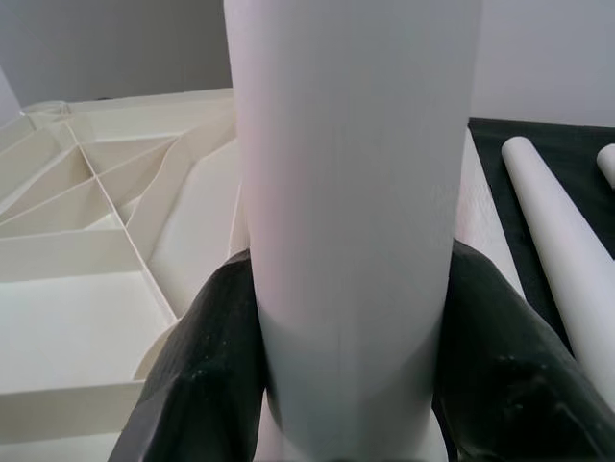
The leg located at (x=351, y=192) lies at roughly 6 cm from the camera.
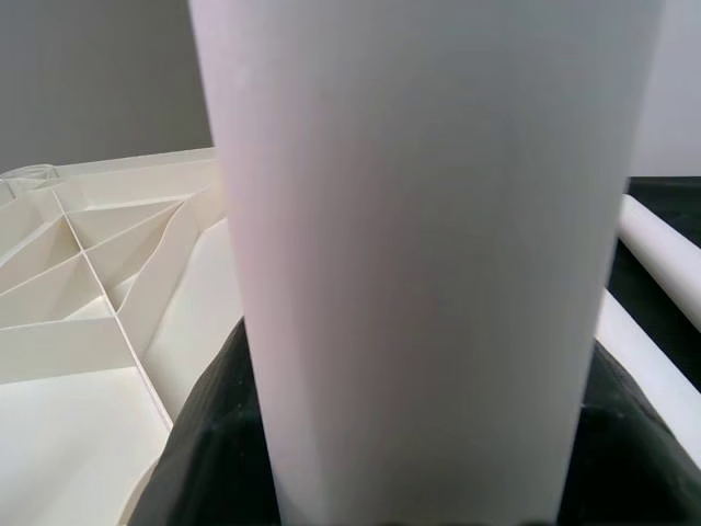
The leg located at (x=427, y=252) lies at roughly 5 cm from the camera.
